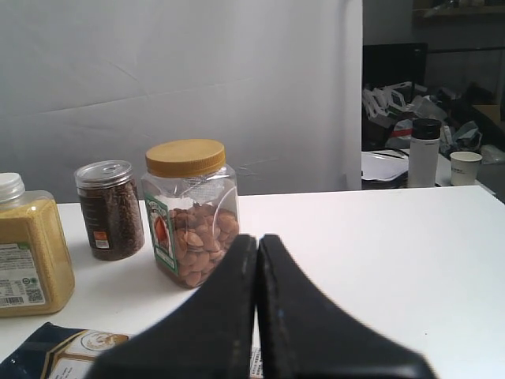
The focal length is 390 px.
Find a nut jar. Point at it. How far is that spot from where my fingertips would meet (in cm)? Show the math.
Where the fingertips would meet: at (257, 283), depth ≈ 12.0 cm
Nut jar: at (188, 181), depth ≈ 44.1 cm
Ahead = object depth - fingertip depth = 44.1 - 12.0 = 32.1 cm
Right of the fingertips ≈ -7.4 cm
Down from the fingertips ≈ -2.4 cm
Straight-line distance = sqrt(ahead^2 + right^2 + down^2) = sqrt(32.1^2 + (-7.4)^2 + (-2.4)^2) = 33.0 cm
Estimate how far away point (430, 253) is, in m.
0.518
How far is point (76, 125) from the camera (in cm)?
94.0
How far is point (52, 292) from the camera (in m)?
0.433
